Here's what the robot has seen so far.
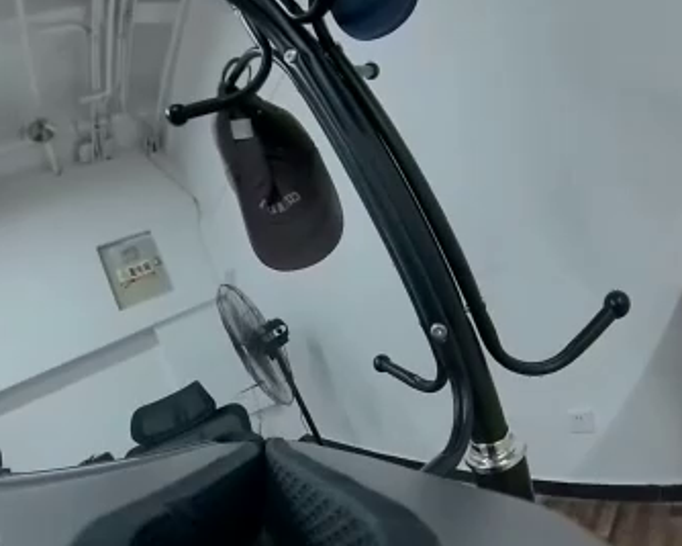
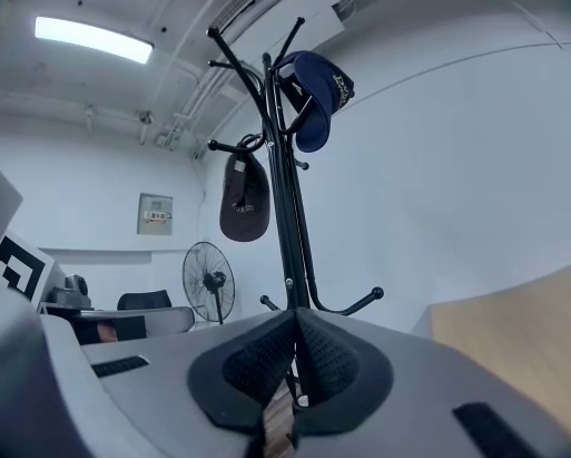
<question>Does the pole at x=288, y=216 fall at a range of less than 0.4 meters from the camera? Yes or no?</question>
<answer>Yes.</answer>
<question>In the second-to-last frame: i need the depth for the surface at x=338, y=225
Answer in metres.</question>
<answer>0.41 meters.</answer>
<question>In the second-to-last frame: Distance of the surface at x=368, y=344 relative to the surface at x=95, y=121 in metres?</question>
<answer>2.59 meters.</answer>
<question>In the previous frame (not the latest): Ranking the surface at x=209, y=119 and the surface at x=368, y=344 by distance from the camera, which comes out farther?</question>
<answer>The surface at x=209, y=119.</answer>
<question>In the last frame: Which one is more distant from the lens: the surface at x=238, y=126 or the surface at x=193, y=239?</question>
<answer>The surface at x=193, y=239.</answer>
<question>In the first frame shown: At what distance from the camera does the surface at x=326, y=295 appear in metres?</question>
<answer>1.75 meters.</answer>
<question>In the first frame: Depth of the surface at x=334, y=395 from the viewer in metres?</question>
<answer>2.02 meters.</answer>
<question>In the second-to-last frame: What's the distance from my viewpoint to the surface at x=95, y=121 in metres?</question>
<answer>1.82 meters.</answer>
